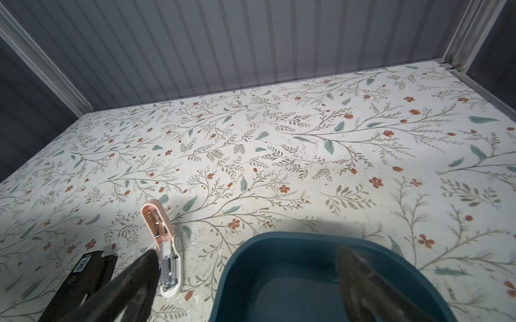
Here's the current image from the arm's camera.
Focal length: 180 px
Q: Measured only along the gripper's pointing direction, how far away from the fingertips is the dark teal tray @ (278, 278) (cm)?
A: about 6.0 centimeters
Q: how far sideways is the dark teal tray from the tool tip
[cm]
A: 3.5 centimeters to the right
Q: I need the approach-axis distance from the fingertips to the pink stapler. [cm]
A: about 11.3 centimeters
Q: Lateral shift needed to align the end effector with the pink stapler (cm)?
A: 10.8 centimeters to the left
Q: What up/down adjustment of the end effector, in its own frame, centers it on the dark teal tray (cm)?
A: 11.7 centimeters down
